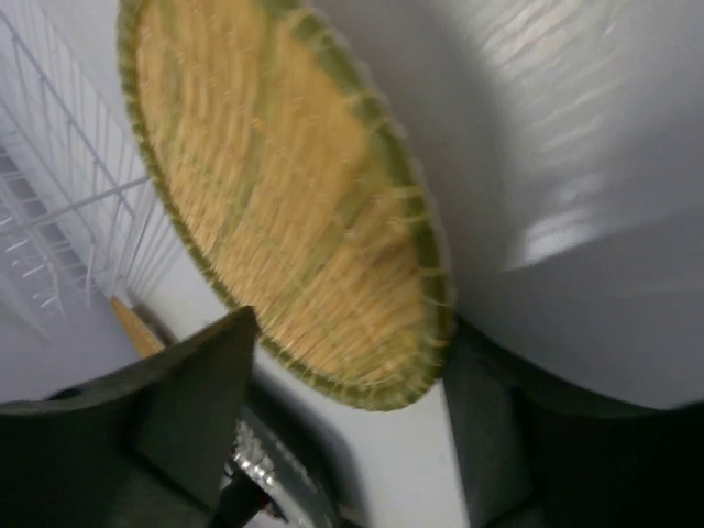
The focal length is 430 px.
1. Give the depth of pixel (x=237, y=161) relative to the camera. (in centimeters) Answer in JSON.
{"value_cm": 16.6}
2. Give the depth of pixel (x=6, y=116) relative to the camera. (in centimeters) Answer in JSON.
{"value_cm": 56.1}
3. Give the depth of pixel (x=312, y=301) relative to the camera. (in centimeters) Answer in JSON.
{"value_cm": 17.6}
